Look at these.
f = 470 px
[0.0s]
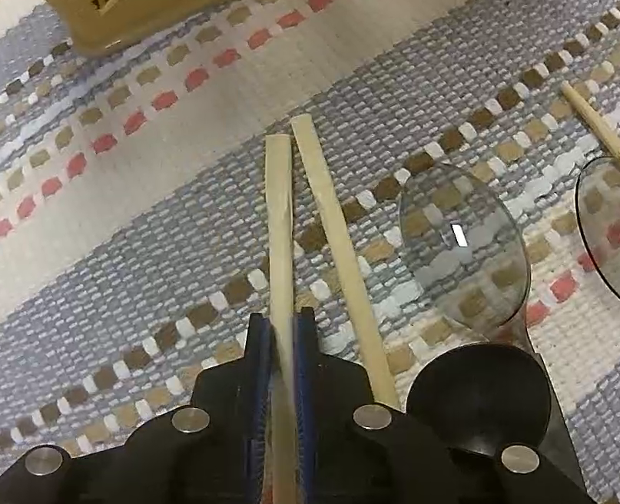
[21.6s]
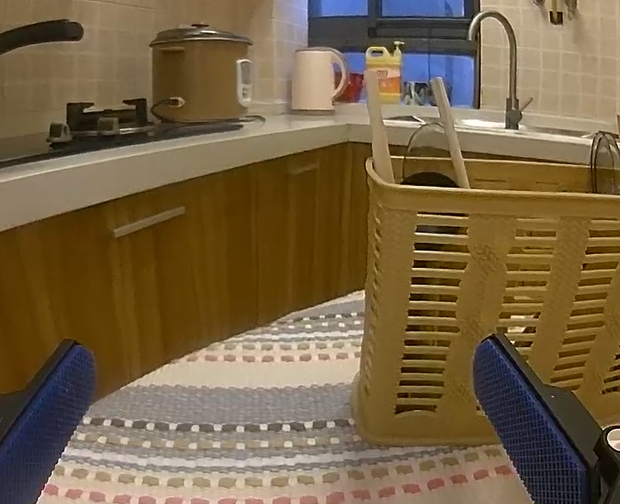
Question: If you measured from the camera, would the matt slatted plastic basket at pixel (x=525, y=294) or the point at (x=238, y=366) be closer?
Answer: The matt slatted plastic basket at pixel (x=525, y=294)

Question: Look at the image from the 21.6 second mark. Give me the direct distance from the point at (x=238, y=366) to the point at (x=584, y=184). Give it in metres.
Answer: Around 0.255m

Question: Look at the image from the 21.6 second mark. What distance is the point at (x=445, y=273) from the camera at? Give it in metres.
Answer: Around 0.209m

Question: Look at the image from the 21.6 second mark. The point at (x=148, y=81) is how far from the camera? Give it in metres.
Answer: Around 1.298m

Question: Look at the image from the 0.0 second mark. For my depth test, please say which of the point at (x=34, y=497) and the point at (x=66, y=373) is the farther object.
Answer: The point at (x=66, y=373)

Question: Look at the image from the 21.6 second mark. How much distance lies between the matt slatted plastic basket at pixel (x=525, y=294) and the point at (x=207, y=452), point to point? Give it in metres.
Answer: Around 0.183m

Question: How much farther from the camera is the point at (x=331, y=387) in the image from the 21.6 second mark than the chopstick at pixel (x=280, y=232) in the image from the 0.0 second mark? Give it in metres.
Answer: 0.162m

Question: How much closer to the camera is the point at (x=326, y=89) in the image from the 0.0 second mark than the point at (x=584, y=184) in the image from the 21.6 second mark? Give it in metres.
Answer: 0.110m

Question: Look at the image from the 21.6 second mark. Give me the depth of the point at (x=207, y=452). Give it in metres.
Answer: Around 0.239m

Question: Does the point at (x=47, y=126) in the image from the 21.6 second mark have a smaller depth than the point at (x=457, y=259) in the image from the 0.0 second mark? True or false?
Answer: False

